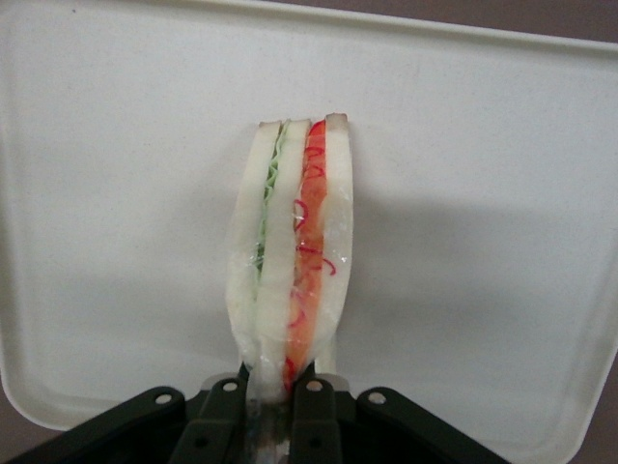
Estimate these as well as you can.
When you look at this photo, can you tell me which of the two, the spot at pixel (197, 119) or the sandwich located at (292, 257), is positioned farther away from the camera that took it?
the spot at pixel (197, 119)
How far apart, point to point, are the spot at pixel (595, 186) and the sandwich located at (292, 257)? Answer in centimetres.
18.4 centimetres
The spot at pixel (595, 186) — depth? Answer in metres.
0.208 metres
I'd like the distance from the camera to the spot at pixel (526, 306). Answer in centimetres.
22.9 centimetres
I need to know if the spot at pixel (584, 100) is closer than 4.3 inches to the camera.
no
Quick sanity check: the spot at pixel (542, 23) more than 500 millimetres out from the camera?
no
